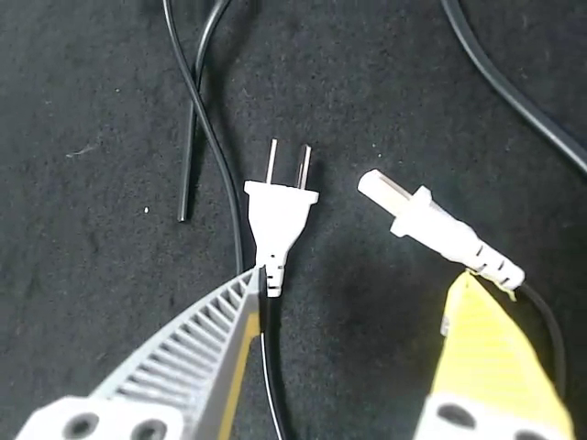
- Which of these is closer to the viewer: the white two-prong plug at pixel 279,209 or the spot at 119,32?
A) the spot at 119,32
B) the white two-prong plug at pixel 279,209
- B) the white two-prong plug at pixel 279,209
